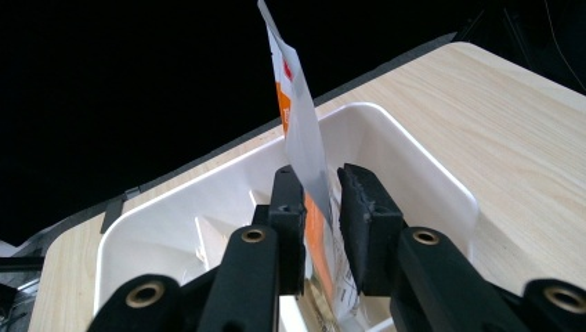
Need the farther of the point at (118, 194) and the point at (371, 282) from the camera.
[A] the point at (118, 194)
[B] the point at (371, 282)
A
Nearer to camera: the point at (501, 100), or the point at (524, 56)?
[A] the point at (524, 56)
[B] the point at (501, 100)
B
Pick the farther one: the point at (460, 39) or the point at (458, 103).
[A] the point at (458, 103)
[B] the point at (460, 39)
B
how far the point at (501, 100) from the point at (371, 282)
[A] 20.1 cm
[B] 33.3 cm
B
the depth at the point at (364, 245)?
[A] 16.2 cm
[B] 1.7 cm
[C] 3.6 cm
[D] 7.7 cm
D
Find the real distance, not the image one, between the point at (524, 56) and the point at (460, 39).
[A] 45.1 cm
[B] 15.4 cm
[C] 31.5 cm
[D] 22.0 cm
D
How far apart, point to point, are the point at (458, 103) and the point at (364, 245)?
[A] 32.2 cm
[B] 9.3 cm
[C] 59.8 cm
[D] 17.3 cm
A
